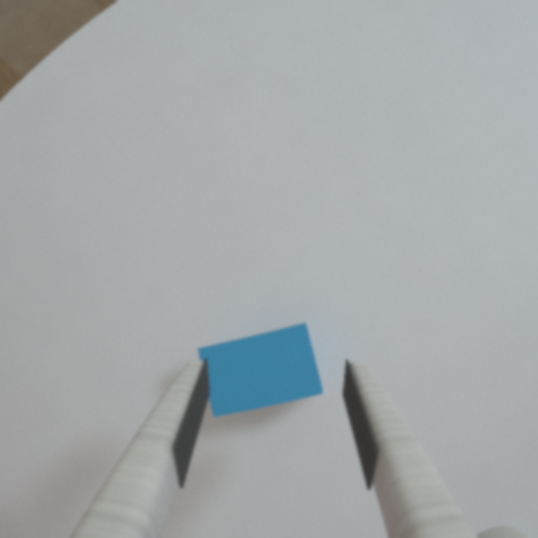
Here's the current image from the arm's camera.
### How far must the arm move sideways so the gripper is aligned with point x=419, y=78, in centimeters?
8.0 cm right

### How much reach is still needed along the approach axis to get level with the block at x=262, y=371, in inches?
Approx. 1.1 in

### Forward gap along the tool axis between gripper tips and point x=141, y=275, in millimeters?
Approx. 71 mm

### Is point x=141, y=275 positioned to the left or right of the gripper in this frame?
Left

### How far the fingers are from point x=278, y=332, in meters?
Approx. 0.034 m

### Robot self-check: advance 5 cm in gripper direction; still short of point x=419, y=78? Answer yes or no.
Yes

